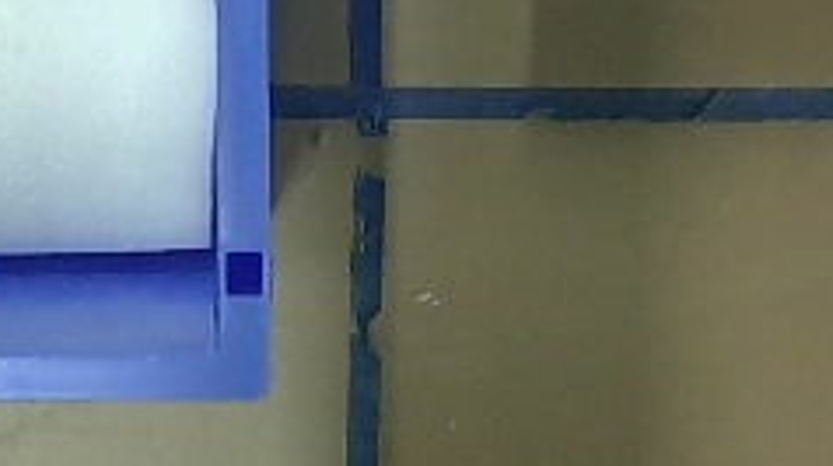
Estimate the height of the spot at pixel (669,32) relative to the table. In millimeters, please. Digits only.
0
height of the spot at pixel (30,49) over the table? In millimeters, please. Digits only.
33
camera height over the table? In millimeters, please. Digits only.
501
